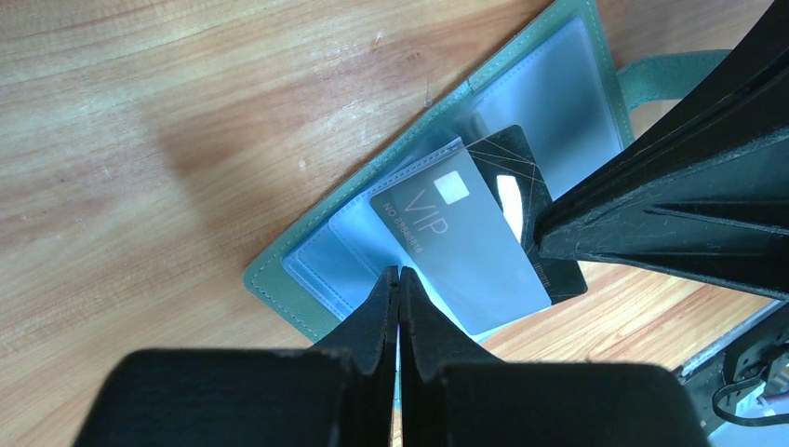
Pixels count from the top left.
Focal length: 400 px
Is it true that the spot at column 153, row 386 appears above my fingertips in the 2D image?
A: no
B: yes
A: no
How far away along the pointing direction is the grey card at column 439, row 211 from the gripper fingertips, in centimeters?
1.2 cm.
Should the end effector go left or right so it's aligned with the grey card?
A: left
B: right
B: right
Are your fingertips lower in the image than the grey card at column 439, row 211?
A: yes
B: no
A: yes
